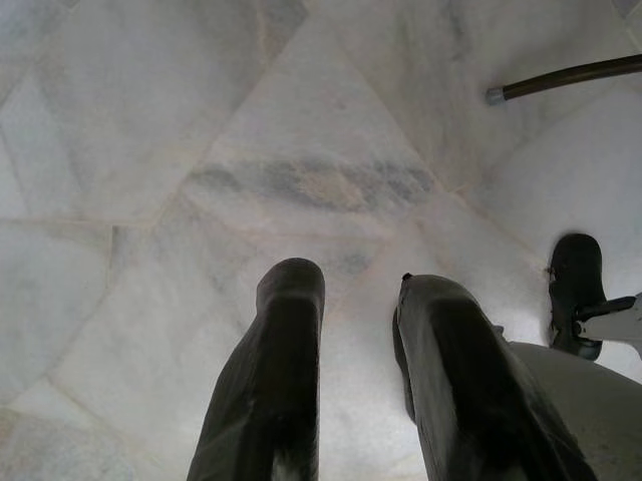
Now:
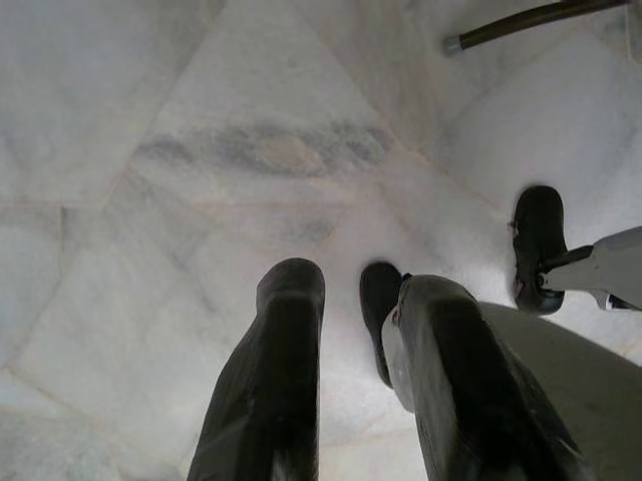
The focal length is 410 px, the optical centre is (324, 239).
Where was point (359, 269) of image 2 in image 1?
[393, 304]
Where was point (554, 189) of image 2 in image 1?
[592, 238]
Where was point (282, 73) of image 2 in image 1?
[331, 113]
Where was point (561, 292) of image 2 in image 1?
[599, 341]
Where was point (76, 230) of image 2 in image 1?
[125, 248]
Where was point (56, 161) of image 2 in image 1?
[114, 183]
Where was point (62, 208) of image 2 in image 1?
[114, 227]
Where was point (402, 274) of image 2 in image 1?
hidden
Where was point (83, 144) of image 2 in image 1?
[140, 169]
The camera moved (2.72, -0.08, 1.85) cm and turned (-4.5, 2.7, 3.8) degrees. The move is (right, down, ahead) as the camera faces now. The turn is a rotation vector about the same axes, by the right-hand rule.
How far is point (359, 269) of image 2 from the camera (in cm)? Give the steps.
Same point in image 1: (393, 304)
Lens distortion: small
Without the rotation = (393, 304) rotated by (4.5, -2.7, -3.8) degrees = (376, 267)
Disparity in x = 376 - 359 = 17 px
Pixels from centre = 376 - 324 = 52 px
Depth = (focal length * move right - pixels from centre * move ahead) / disparity = (410 * 2.72 - 52 * 1.85) / 17 = (1115.2 - 96.2) / 17 = 1019 / 17 = 59.9 cm
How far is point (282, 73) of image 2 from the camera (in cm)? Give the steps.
Same point in image 1: (331, 113)
Lens distortion: small
Without the rotation = (331, 113) rotated by (4.5, -2.7, -3.8) degrees = (302, 77)
Disparity in x = 302 - 282 = 20 px
Pixels from centre = 302 - 324 = -22 px
Depth = (focal length * move right - pixels from centre * move ahead) / disparity = (410 * 2.72 - (-22) * 1.85) / 20 = (1115.2 - (-40.7)) / 20 = 1155.9 / 20 = 57.8 cm
